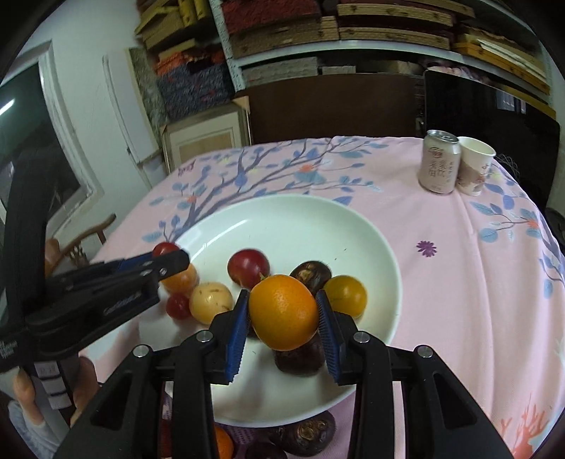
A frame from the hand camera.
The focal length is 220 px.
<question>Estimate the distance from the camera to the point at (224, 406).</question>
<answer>4.8 in</answer>
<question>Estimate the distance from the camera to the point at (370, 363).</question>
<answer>2.4 in</answer>
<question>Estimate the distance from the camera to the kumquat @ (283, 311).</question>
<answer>4.0 in</answer>
